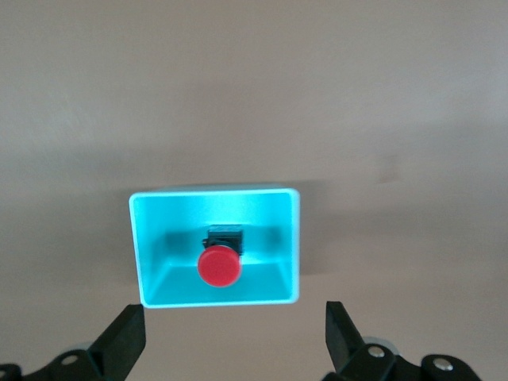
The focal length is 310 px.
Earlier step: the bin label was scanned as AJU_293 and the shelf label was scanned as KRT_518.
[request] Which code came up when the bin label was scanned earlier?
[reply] The bin label was scanned as AJU_293.
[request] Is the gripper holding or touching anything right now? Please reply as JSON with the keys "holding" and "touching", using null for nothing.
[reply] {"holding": null, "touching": null}
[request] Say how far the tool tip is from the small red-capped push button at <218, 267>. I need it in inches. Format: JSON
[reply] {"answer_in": 4.0}
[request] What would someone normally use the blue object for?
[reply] It is an open container, normally used for holding or storing small items.
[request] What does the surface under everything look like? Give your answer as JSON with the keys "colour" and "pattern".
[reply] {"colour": "greyish beige", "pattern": "plain"}
